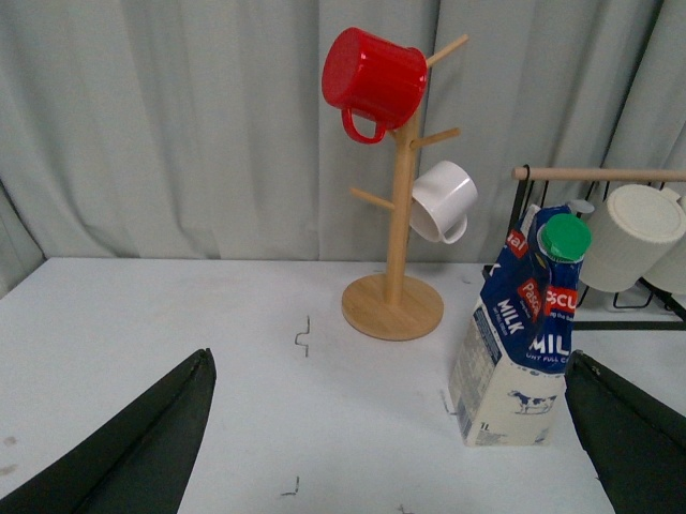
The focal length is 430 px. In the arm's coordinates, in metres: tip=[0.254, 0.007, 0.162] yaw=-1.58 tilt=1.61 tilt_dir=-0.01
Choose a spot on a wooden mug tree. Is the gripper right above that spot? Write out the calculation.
Wooden mug tree: pixel (391, 305)
Where the gripper would land: below the picture
Error right in the picture ≈ 0.058 m
Error up in the picture ≈ 0.354 m
Picture right, in the arm's axes = (cos(yaw), sin(yaw)) = (cos(-1.58), sin(-1.58)) = (-0.009, -1.000)
Picture up, in the arm's axes = (-sin(yaw), cos(yaw)) = (1.000, -0.009)
Move = error right * picture right + error up * picture up = 0.058 * (-0.009, -1.000) + 0.354 * (1.000, -0.009) = (0.353, -0.061) m
New position = tip + move = (0.254, 0.007) + (0.353, -0.061) = (0.607, -0.054) m
Distance to move = sqrt(0.353^2 + (-0.061)^2) = 0.358 m
Lined up (within 0.02 m)? 0.358 >= 0.02, so no
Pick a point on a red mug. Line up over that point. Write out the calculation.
Red mug: pixel (372, 77)
Where the gripper would land: below the picture
Error right in the picture ≈ 0.013 m
Error up in the picture ≈ 0.291 m
Picture right, in the arm's axes = (cos(yaw), sin(yaw)) = (cos(-1.58), sin(-1.58)) = (-0.009, -1.000)
Picture up, in the arm's axes = (-sin(yaw), cos(yaw)) = (1.000, -0.009)
Move = error right * picture right + error up * picture up = 0.013 * (-0.009, -1.000) + 0.291 * (1.000, -0.009) = (0.291, -0.016) m
New position = tip + move = (0.254, 0.007) + (0.291, -0.016) = (0.545, -0.009) m
Distance to move = sqrt(0.291^2 + (-0.016)^2) = 0.291 m
Lined up before moving (within 0.02 m)? 0.291 >= 0.02, so no
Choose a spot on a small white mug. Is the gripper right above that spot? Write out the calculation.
Small white mug: pixel (444, 193)
Where the gripper would land: below the picture
Error right in the picture ≈ 0.102 m
Error up in the picture ≈ 0.357 m
Picture right, in the arm's axes = (cos(yaw), sin(yaw)) = (cos(-1.58), sin(-1.58)) = (-0.009, -1.000)
Picture up, in the arm's axes = (-sin(yaw), cos(yaw)) = (1.000, -0.009)
Move = error right * picture right + error up * picture up = 0.102 * (-0.009, -1.000) + 0.357 * (1.000, -0.009) = (0.356, -0.105) m
New position = tip + move = (0.254, 0.007) + (0.356, -0.105) = (0.610, -0.098) m
Distance to move = sqrt(0.356^2 + (-0.105)^2) = 0.371 m
Lined up (within 0.02 m)? 0.371 >= 0.02, so no
